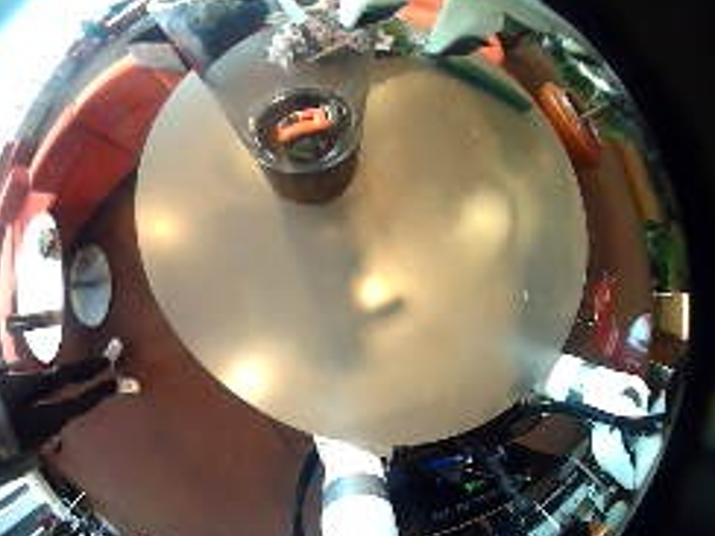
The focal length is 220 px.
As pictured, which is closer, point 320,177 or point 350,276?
point 320,177

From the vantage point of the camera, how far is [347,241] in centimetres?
28.9

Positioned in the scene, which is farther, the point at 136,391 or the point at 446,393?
the point at 136,391

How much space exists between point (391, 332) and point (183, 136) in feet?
1.489

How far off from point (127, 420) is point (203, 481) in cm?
76.0

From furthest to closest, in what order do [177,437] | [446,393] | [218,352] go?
[177,437] > [446,393] > [218,352]

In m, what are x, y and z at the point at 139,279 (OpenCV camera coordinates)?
(-1.322, 0.016, 0.925)

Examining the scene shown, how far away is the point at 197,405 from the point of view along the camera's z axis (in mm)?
881

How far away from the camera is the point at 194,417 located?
865 mm

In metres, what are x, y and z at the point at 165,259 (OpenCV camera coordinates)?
(-0.279, -0.025, 0.247)

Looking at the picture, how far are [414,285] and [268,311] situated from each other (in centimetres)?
19.8

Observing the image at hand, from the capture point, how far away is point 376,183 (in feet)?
0.992

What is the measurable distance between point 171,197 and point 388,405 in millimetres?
454

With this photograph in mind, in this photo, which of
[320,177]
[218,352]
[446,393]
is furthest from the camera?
[446,393]

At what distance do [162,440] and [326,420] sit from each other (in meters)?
1.637

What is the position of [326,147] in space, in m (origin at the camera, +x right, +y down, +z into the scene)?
(-0.021, -0.098, 0.170)

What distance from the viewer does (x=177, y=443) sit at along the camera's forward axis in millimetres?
808

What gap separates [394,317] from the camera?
289mm

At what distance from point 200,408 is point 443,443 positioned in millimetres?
1293

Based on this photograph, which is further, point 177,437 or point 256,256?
point 177,437

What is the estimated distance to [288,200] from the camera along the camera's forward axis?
0.275m

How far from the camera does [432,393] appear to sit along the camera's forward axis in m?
0.285

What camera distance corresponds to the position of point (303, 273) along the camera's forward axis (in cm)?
27.8
